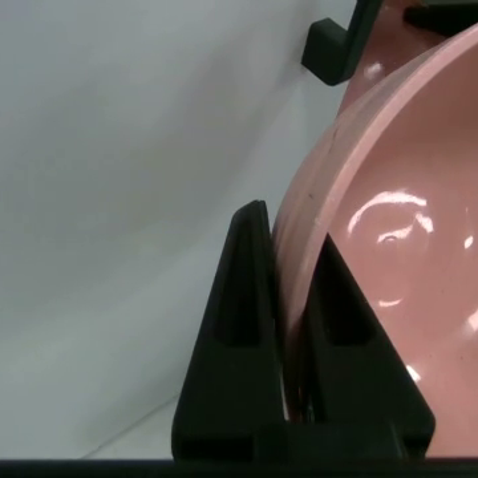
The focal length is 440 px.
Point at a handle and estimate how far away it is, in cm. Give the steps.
Position in the image: (333, 48)
Edges: (312, 25), (365, 46)
Apparent size = √((365 − 312)² + (46 − 25)²) = 57 px
True size ≈ 2.6 cm
Depth = focal length × true size ÷ apparent size = 440 × 2.6 ÷ 57 = 20.1 cm
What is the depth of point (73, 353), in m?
0.290
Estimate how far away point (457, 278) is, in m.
0.161
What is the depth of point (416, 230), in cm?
15.7
